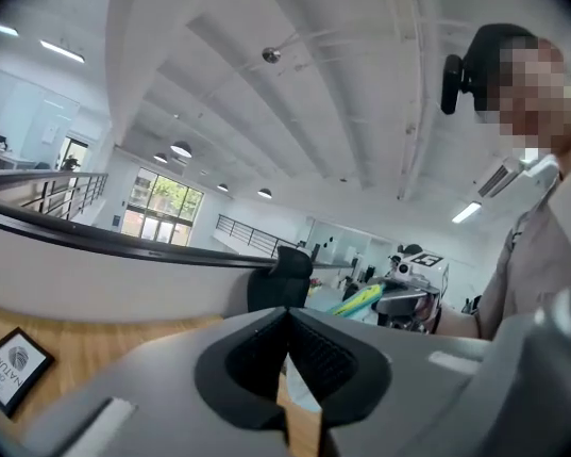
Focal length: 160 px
Input: I'd like the distance from the camera to the spot at pixel (418, 268). Report lengths in feet. Answer in a sentence.
Output: Along the camera's viewing axis, the spot at pixel (418, 268) is 0.8 feet out.
Input: Could you tell me how far apart the spot at pixel (418, 268) and the spot at pixel (287, 218) really are, in feet? Answer in a sentence.
Output: A straight line from the spot at pixel (418, 268) to the spot at pixel (287, 218) would be 21.2 feet long.
Input: Estimate how far from the lens the spot at pixel (301, 197) is. Report lengths in feet. Answer in a sentence.
Output: The image puts the spot at pixel (301, 197) at a depth of 21.0 feet.
Input: Find the depth of the spot at pixel (279, 98). Report lengths in feet. Answer in a sentence.
Output: The spot at pixel (279, 98) is at a depth of 9.5 feet.
